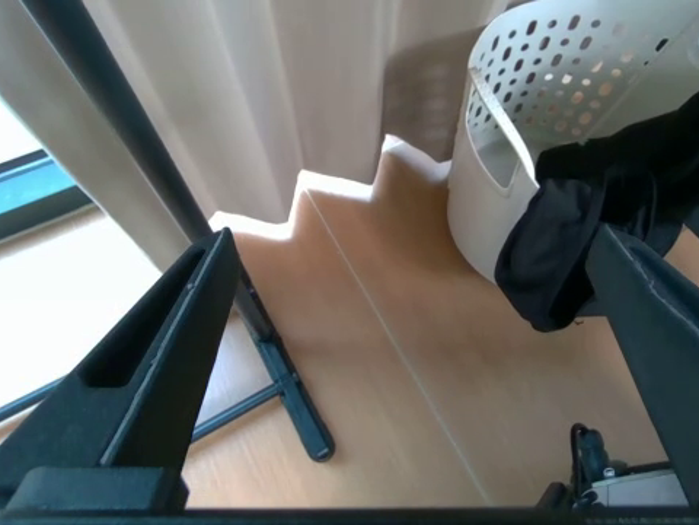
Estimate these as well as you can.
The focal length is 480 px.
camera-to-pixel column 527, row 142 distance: 89.0 cm
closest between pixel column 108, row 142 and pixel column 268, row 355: Pixel column 108, row 142
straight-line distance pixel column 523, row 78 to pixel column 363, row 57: 31.3 cm
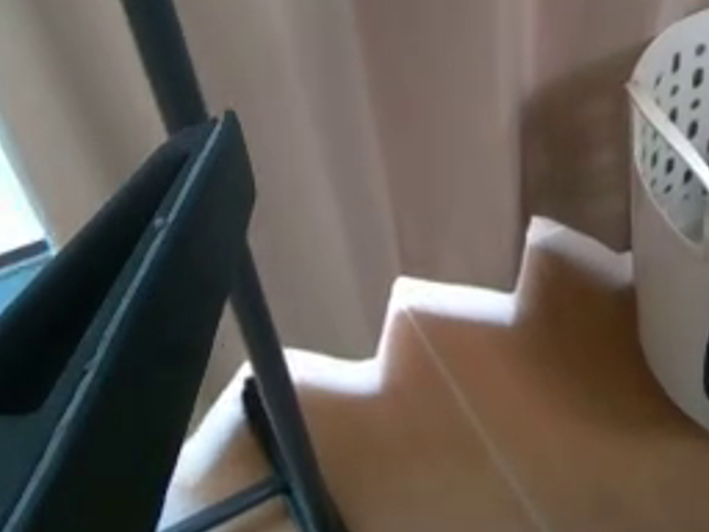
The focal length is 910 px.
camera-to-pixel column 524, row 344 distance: 100.5 cm
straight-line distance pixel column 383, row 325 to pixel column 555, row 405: 20.4 cm
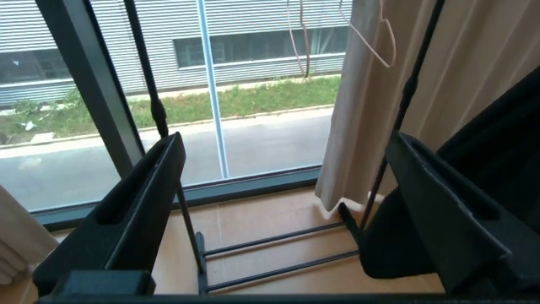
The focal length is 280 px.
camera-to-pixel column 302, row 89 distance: 127.4 cm
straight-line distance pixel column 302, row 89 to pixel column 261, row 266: 82.4 cm
